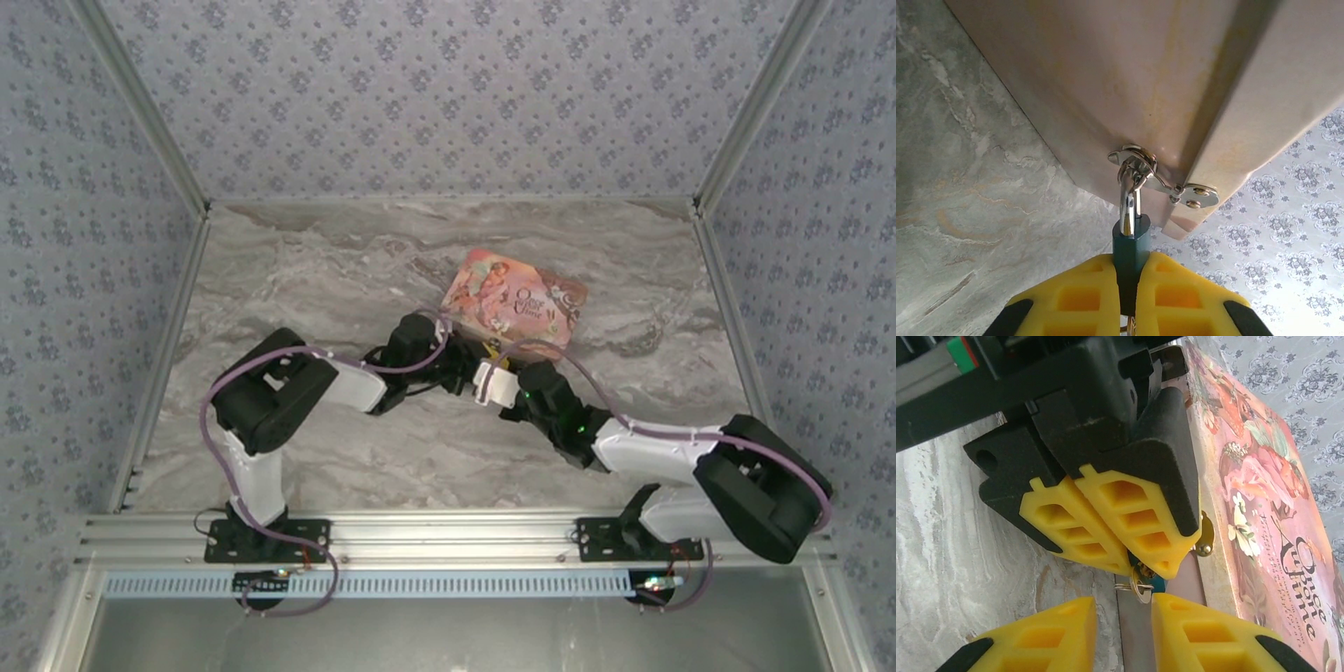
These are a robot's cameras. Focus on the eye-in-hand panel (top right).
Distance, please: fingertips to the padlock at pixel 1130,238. The gap is 2.2cm.
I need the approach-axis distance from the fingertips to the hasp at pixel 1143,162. 0.6cm or so.
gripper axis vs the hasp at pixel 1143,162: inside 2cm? no
